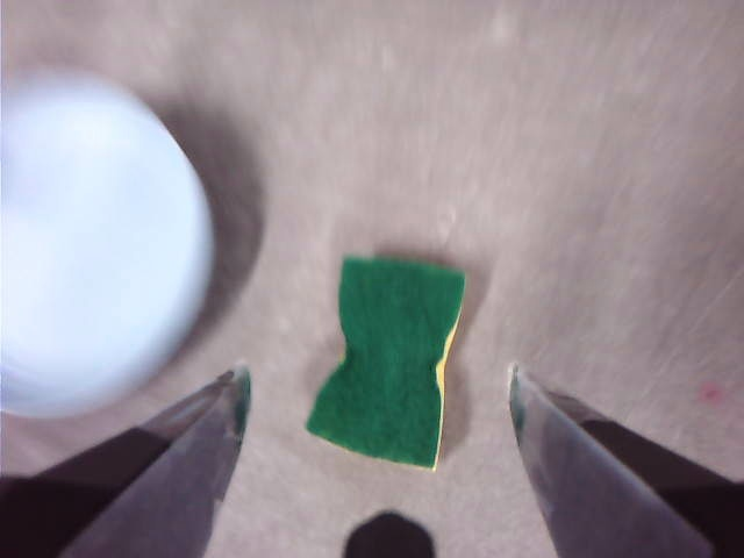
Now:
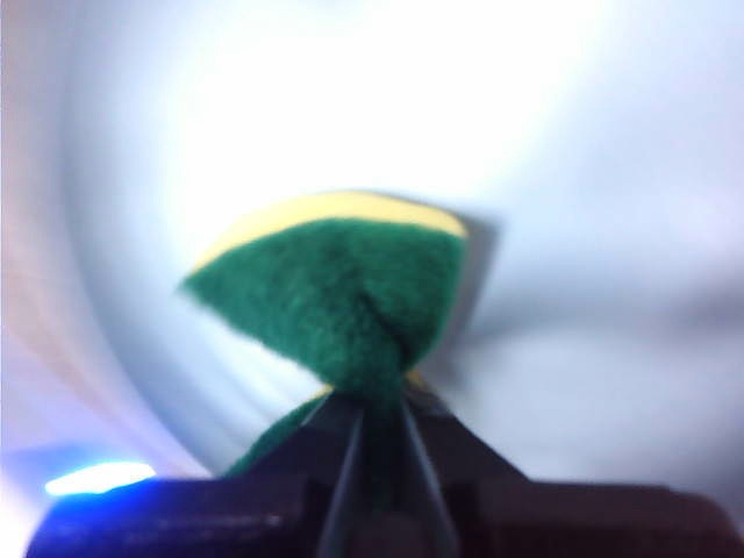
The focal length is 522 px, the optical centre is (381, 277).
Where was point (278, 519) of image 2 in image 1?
on the gripper
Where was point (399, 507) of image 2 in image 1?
on the gripper
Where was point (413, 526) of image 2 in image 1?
on the gripper
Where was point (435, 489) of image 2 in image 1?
on the gripper
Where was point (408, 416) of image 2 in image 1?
on the gripper
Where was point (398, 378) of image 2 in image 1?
on the gripper
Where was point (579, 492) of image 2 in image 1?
on the gripper
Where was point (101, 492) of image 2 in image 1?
on the gripper
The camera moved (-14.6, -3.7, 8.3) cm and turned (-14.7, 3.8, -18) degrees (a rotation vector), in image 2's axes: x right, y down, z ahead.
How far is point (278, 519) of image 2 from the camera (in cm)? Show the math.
Match in image 1: it moves with the camera, so can't triangulate
Depth by eye ≈ 5.4 cm
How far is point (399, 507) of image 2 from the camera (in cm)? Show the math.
Match in image 1: it moves with the camera, so can't triangulate
Depth by eye ≈ 10.8 cm
